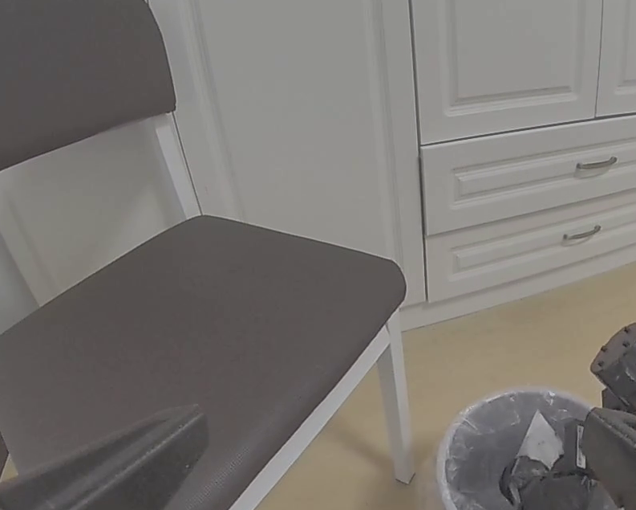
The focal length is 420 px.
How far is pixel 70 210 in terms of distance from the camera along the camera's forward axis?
2.276 feet

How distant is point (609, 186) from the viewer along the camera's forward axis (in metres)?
0.782

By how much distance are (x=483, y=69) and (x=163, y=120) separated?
1.751 feet

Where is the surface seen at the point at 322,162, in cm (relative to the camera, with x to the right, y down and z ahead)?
(0.5, -15.8, 70.8)

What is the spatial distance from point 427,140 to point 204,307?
48.7 cm

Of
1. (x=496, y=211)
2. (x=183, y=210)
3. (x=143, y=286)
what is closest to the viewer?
(x=143, y=286)

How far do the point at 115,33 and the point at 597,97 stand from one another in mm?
860

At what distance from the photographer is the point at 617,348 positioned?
0.265m

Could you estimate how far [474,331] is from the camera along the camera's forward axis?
91.2cm

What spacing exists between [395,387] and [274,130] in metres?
0.436

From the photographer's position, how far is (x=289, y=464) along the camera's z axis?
0.356m

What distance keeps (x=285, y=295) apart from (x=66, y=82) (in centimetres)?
36.7

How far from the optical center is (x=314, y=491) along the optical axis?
67.0 cm

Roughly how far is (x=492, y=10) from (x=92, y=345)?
29.34 inches

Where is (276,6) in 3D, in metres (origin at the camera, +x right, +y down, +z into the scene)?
(-0.073, -0.368, 0.564)

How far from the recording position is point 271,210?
746 millimetres

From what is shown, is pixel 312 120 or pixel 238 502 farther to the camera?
pixel 312 120

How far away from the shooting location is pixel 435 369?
0.847m

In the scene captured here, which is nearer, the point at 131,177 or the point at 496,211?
the point at 131,177

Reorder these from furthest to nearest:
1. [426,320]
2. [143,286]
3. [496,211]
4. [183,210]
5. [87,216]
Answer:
[426,320]
[496,211]
[87,216]
[183,210]
[143,286]

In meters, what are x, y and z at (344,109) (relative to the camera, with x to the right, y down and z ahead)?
(0.040, -0.239, 0.661)

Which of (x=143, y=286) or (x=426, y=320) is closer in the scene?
(x=143, y=286)

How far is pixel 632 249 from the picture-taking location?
0.929 m
